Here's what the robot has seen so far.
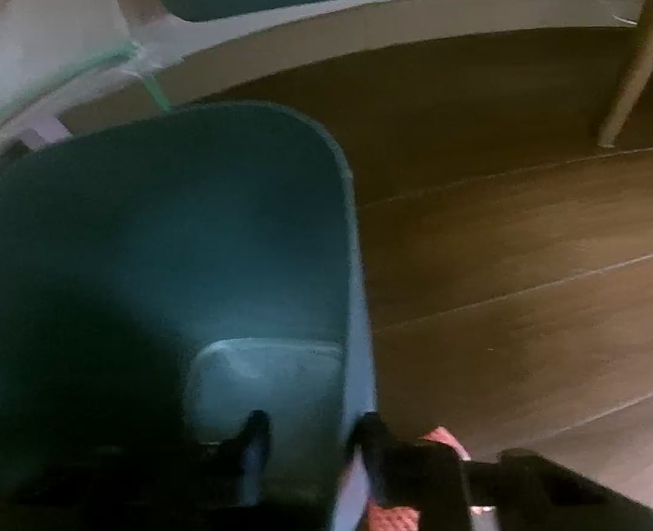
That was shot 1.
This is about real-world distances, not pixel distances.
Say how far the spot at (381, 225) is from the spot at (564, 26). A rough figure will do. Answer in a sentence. From the spot at (381, 225) to the spot at (564, 26) it is 497 mm.
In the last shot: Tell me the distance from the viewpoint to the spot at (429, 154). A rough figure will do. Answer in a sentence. The spot at (429, 154) has a depth from the camera of 500 mm.
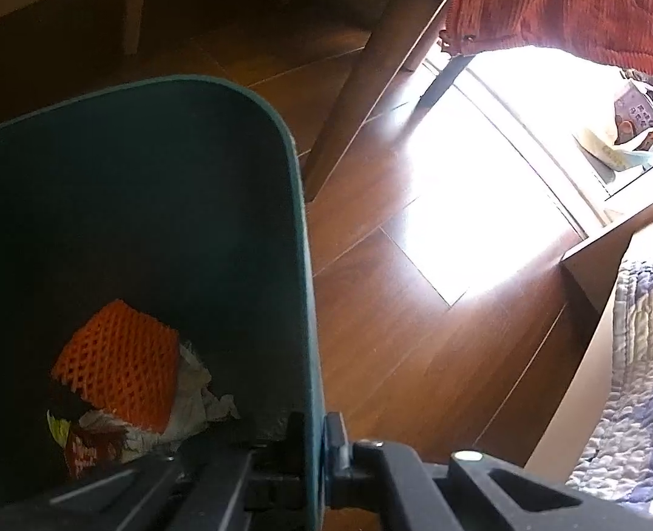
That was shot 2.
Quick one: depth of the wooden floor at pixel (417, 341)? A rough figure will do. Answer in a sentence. From where the picture was taken, the wooden floor at pixel (417, 341) is about 500 mm away.
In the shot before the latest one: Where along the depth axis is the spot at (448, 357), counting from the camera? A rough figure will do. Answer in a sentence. The spot at (448, 357) is at a depth of 400 mm.
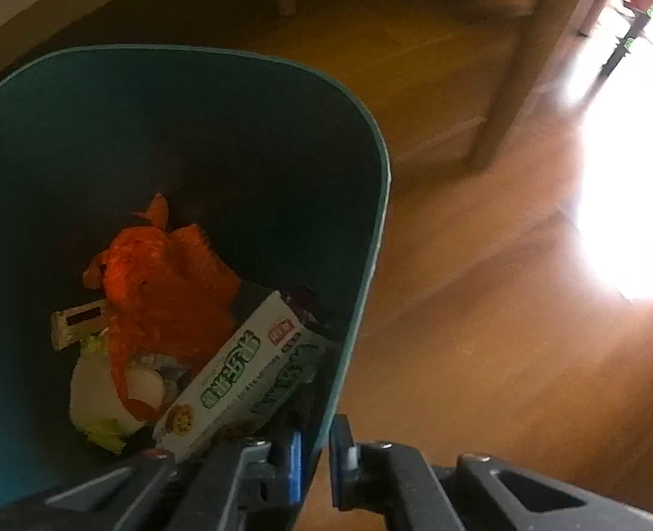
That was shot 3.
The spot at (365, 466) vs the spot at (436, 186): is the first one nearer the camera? Yes.
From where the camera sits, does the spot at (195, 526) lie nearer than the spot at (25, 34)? Yes.
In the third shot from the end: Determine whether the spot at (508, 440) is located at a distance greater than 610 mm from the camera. No.
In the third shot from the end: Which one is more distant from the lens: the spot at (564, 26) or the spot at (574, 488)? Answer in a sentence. When the spot at (564, 26) and the spot at (574, 488) are compared by camera distance, the farther is the spot at (564, 26).
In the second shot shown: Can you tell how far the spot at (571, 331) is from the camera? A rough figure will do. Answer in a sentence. From where the picture was taken, the spot at (571, 331) is about 605 mm away.
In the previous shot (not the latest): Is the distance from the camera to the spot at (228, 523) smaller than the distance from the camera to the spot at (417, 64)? Yes.
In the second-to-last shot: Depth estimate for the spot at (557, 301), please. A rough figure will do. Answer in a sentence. The distance from the camera to the spot at (557, 301) is 618 mm.
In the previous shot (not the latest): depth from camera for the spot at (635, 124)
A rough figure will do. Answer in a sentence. From the lens, the spot at (635, 124) is about 862 mm away.
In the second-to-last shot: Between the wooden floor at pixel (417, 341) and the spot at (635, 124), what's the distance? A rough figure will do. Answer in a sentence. The spot at (635, 124) lies at a distance from the wooden floor at pixel (417, 341) of about 860 mm.
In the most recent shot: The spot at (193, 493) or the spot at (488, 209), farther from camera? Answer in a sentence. Between the spot at (488, 209) and the spot at (193, 493), the one that lies farther from the camera is the spot at (488, 209).
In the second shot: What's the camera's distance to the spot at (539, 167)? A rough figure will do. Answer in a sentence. Along the camera's viewing axis, the spot at (539, 167) is 747 mm out.
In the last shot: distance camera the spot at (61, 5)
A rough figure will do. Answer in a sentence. Along the camera's viewing axis, the spot at (61, 5) is 687 mm out.
